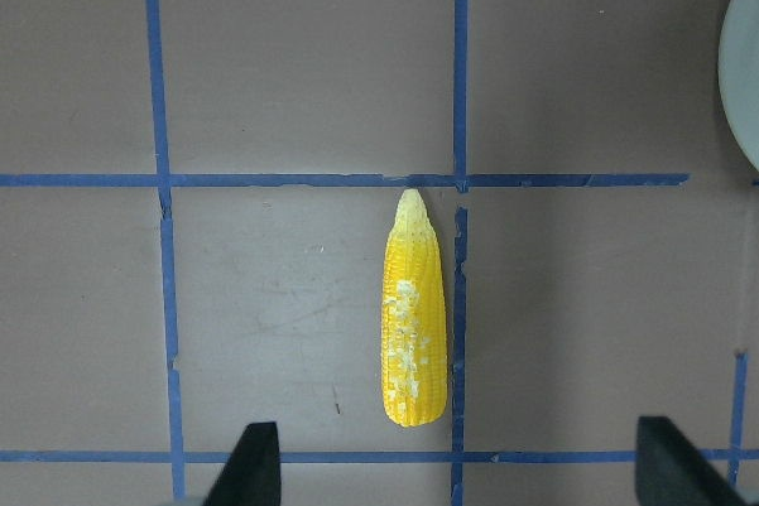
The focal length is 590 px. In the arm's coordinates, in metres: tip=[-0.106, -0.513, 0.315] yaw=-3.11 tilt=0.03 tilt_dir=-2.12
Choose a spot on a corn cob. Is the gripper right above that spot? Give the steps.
Corn cob: pixel (413, 317)
Going straight down, the gripper lands at: (420, 265)
Offset right in the picture ≈ -0.006 m
Offset up in the picture ≈ -0.038 m
Picture right, in the arm's axes = (cos(yaw), sin(yaw)) = (cos(-3.11), sin(-3.11)) = (-1.000, -0.032)
Picture up, in the arm's axes = (-sin(yaw), cos(yaw)) = (0.032, -1.000)
Move = offset right * picture right + offset up * picture up = -0.006 * (-1.000, -0.032) + (-0.038) * (0.032, -1.000) = (0.005, 0.038) m
Goal = tip + move = (-0.106, -0.513) + (0.005, 0.038) = (-0.101, -0.475) m
Length of the move = sqrt(0.005^2 + 0.038^2) = 0.038 m
Lined up (within 0.02 m)? 0.038 >= 0.02, so no
